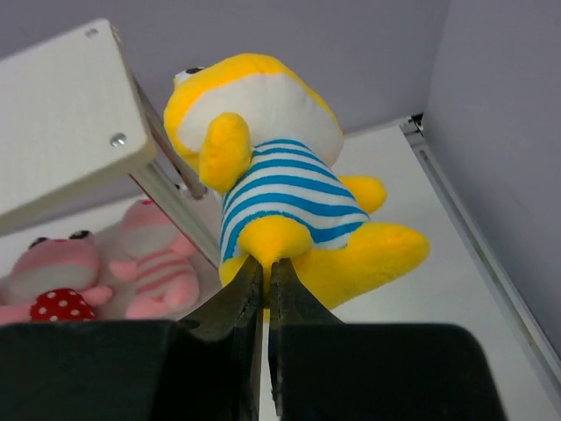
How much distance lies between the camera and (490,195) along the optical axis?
1.631 feet

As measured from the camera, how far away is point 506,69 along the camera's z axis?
1.309 ft

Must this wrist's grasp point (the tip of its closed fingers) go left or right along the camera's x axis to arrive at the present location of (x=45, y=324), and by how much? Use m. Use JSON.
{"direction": "left", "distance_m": 0.019}

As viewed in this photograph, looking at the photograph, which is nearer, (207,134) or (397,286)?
(207,134)

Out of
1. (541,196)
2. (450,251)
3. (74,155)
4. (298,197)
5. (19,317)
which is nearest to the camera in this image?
(298,197)

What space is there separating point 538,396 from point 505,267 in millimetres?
165

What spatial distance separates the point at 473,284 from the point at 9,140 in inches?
21.86

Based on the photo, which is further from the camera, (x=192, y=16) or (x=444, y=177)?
(x=444, y=177)

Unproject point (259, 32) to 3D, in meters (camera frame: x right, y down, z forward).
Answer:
(-0.031, -0.240, 0.457)

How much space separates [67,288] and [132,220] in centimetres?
12.3

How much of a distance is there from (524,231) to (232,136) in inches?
17.67

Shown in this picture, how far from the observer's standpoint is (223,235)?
15.6 centimetres

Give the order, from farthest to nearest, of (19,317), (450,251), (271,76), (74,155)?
(450,251) → (19,317) → (74,155) → (271,76)

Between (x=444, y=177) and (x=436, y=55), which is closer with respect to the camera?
(x=436, y=55)

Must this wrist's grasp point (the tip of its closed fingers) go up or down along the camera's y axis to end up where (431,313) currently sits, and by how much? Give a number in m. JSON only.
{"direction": "down", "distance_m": 0.121}

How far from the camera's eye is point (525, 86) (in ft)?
1.24

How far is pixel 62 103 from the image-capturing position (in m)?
0.28

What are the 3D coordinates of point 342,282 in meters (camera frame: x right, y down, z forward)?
(0.026, 0.030, 0.150)

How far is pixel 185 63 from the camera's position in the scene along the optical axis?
0.47m

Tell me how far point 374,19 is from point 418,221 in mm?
304

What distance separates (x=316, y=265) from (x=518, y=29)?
39.0 centimetres

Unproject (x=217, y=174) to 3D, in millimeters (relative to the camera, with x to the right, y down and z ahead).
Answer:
(-30, -18, 163)

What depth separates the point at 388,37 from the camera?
19.76 inches

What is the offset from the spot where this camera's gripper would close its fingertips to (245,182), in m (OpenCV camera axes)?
(-0.012, -0.033, 0.013)

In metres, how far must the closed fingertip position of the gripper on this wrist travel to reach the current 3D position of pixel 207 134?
0.07

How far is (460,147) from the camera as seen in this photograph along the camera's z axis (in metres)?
0.54

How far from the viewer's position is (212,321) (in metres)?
0.07
